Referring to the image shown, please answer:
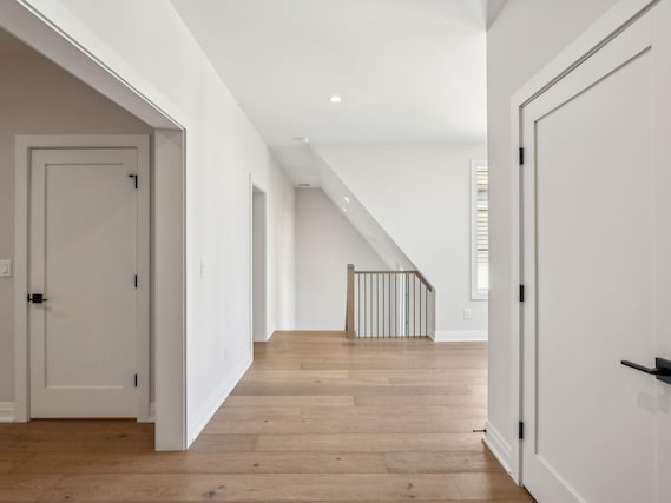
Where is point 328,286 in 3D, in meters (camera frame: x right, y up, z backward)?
(-0.17, -0.85, -9.60)

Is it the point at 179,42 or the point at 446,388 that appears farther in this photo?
the point at 446,388

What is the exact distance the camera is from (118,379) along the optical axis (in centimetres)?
306

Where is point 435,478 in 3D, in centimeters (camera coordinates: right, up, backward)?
(56, -127, -223)

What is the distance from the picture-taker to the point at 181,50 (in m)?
2.57

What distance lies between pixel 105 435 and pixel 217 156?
2.21m

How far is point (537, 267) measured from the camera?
6.72 feet

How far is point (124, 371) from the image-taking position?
10.0ft

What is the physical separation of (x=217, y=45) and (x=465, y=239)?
3.99 meters

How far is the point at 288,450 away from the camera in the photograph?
8.38ft

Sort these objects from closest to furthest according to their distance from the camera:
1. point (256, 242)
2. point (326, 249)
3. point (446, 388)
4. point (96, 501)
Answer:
point (96, 501) → point (446, 388) → point (256, 242) → point (326, 249)

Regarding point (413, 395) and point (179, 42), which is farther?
point (413, 395)

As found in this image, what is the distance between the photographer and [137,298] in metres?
3.04

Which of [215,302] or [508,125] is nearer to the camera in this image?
[508,125]

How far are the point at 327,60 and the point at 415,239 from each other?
303 centimetres

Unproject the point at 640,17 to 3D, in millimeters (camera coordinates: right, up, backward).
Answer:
(1020, 784, -1332)

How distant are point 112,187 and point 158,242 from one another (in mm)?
867

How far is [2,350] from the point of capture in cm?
302

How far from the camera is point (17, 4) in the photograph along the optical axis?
1264 mm

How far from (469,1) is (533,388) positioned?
2228 millimetres

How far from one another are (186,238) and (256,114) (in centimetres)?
223

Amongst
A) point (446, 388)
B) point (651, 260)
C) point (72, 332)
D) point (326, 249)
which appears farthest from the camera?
point (326, 249)

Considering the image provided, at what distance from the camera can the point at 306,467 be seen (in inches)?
93.0
